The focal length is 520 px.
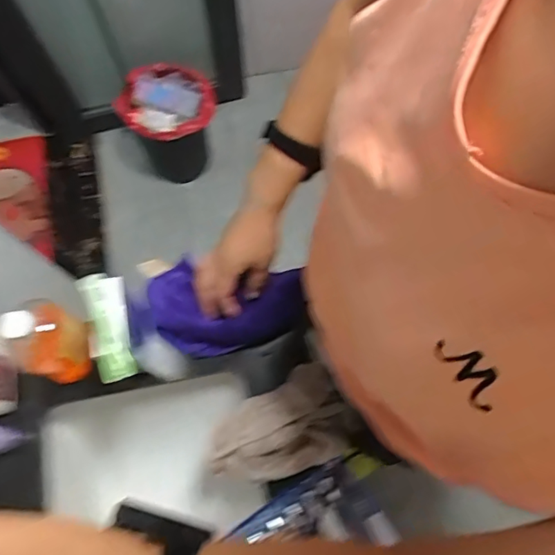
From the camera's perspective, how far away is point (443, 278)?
0.832 ft

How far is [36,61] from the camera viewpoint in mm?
1769

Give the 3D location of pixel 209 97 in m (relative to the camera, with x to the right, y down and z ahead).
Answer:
(-0.191, -0.509, 1.453)

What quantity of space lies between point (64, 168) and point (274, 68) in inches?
30.75

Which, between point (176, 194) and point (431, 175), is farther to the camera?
point (176, 194)

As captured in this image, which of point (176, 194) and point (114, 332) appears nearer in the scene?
point (114, 332)

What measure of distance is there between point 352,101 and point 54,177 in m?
1.556

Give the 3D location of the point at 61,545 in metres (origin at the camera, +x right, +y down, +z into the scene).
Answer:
(-0.113, 0.140, 0.274)

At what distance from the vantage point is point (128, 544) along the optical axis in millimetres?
287

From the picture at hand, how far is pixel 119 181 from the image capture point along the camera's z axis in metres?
1.678

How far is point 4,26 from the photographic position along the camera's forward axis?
1.595m

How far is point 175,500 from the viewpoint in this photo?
0.774 m

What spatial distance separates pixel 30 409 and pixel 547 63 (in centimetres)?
71.2

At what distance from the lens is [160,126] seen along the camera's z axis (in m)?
1.394

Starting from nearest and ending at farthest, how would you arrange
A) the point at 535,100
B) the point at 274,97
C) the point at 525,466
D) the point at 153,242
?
the point at 535,100, the point at 525,466, the point at 153,242, the point at 274,97

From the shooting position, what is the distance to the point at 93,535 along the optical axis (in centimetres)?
28.5

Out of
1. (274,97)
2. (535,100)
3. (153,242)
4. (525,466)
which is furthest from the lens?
(274,97)

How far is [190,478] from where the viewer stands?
795mm

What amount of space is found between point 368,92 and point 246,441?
1.500 feet

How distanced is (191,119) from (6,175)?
0.699 meters

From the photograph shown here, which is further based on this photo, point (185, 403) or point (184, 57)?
point (184, 57)

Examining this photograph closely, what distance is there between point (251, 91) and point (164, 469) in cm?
137.3

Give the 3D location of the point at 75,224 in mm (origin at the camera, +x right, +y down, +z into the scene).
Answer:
(-636, -165, 1621)
